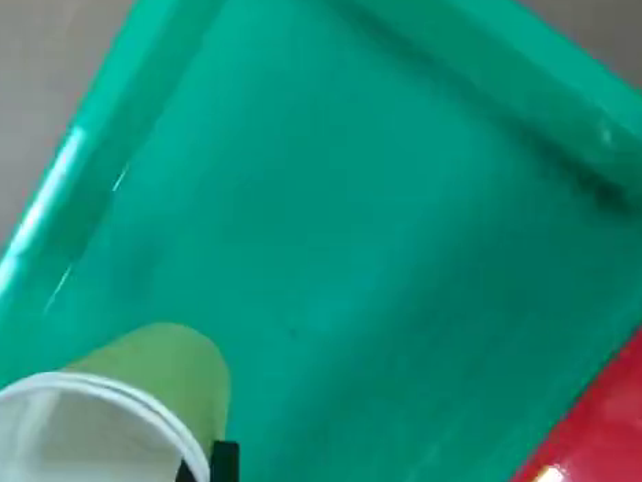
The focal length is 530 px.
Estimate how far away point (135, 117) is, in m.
0.241
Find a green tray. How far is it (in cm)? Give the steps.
Pixel: (346, 166)
Edges: (61, 147), (562, 414)
Apparent size = sqrt((562 - 61)^2 + (414 - 147)^2) = 568 px
Real size: about 24.8 cm
Distance = focal length * real size / apparent size = 530 * 24.8 / 568 = 23.1 cm
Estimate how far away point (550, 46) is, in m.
0.207
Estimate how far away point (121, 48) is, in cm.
21.6
